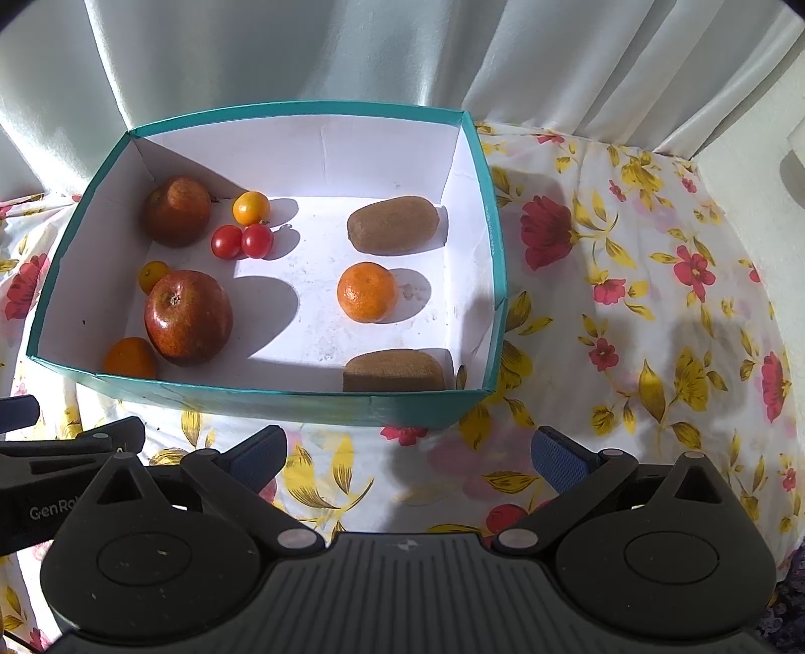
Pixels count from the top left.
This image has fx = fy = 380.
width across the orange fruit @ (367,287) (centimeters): 4.4
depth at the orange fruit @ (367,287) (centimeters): 26.2
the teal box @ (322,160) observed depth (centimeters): 28.2
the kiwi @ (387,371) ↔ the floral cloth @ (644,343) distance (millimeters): 241
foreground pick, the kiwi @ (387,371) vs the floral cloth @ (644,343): kiwi
